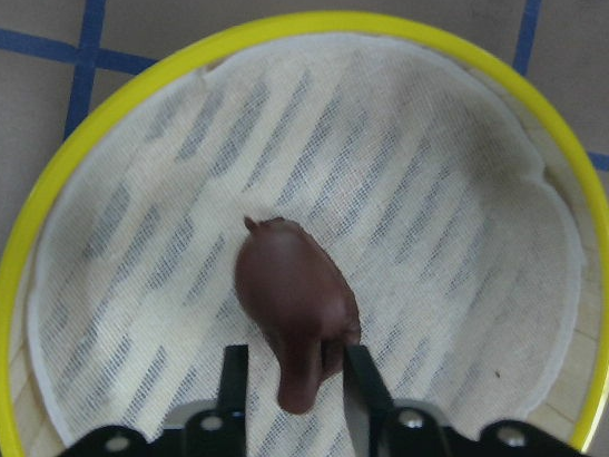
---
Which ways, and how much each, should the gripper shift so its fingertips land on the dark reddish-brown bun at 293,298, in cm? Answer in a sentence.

Travel 0.0 cm left, 2.2 cm up and 1.1 cm forward.

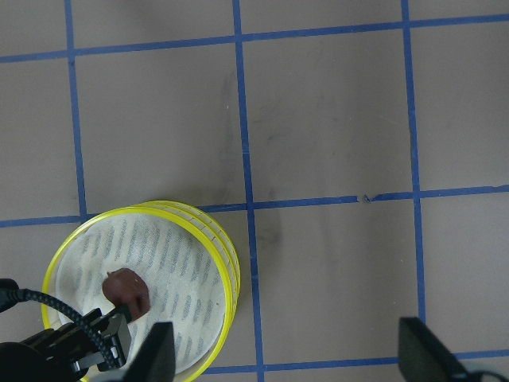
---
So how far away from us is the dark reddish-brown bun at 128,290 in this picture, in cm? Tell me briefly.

41.8 cm or so.

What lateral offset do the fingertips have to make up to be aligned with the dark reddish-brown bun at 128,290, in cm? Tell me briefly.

15.9 cm left, more or less.

